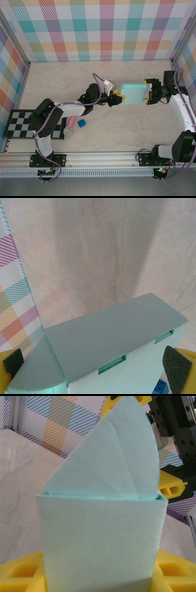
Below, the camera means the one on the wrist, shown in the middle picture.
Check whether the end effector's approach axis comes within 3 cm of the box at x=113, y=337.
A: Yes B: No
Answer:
A
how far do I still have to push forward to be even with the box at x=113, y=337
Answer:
1.4 cm.
